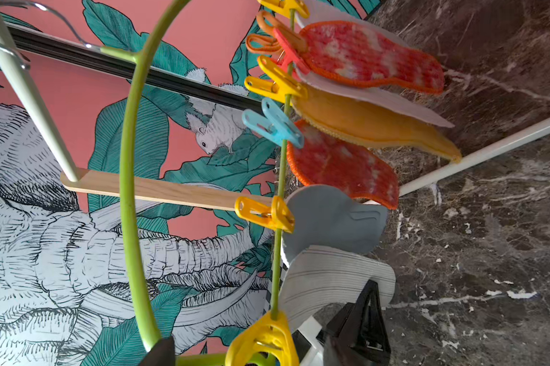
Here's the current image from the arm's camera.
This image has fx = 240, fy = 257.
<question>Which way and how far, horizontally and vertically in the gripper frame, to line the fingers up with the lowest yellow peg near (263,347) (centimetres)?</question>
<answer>right by 0.9 cm / down by 4.3 cm</answer>
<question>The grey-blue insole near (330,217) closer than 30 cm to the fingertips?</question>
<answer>yes</answer>
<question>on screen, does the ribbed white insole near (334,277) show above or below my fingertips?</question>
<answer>above</answer>
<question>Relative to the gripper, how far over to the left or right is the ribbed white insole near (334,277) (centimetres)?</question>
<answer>right by 9.4 cm</answer>
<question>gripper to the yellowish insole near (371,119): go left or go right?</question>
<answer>right</answer>
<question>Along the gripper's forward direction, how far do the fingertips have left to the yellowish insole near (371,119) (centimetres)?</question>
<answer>roughly 18.1 cm</answer>
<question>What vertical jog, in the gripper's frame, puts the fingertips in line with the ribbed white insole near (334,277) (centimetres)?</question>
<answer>down by 8.9 cm</answer>
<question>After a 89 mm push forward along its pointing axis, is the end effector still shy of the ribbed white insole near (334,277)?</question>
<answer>yes</answer>
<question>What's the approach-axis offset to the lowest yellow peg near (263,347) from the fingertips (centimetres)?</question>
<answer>roughly 3.1 cm</answer>
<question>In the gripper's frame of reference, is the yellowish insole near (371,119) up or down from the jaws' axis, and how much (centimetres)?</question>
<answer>up by 5.8 cm</answer>
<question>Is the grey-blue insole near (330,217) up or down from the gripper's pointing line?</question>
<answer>down</answer>
